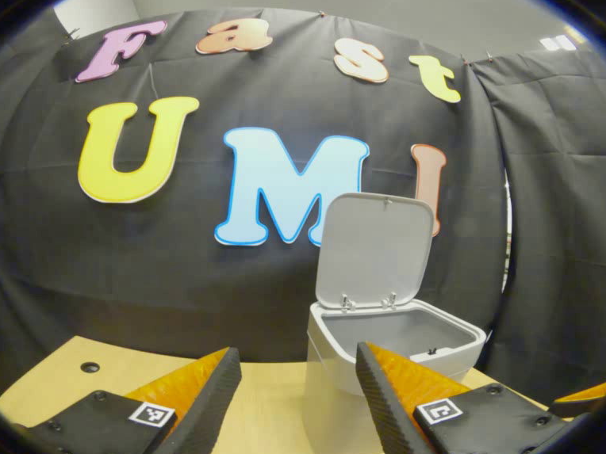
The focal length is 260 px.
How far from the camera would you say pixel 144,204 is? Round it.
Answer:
The camera is separated from pixel 144,204 by 55 cm.
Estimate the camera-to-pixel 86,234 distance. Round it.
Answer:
The estimated depth of pixel 86,234 from the camera is 51 cm.
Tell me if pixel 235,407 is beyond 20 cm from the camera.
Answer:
yes
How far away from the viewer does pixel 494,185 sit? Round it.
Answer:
Pixel 494,185 is at a depth of 78 cm.
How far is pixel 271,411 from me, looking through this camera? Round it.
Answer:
Seen from the camera, pixel 271,411 lies at a depth of 40 cm.
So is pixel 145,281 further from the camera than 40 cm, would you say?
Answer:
yes
